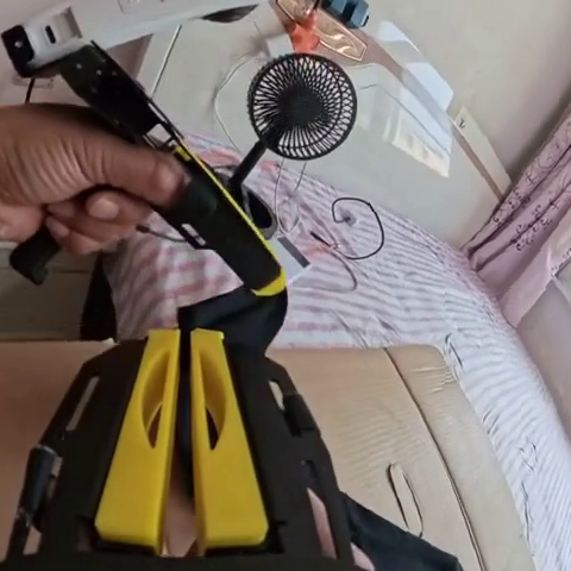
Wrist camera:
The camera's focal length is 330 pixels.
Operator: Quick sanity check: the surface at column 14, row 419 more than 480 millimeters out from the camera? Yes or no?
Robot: No.
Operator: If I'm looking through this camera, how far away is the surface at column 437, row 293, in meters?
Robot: That's 1.259 meters.
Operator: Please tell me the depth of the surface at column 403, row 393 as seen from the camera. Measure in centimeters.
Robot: It's 62.3 centimeters away.
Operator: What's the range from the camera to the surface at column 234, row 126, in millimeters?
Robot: 878 millimeters, roughly.
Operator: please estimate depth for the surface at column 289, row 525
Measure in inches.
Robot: Maybe 2.2 inches.
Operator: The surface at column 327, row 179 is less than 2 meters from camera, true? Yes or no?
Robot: Yes.
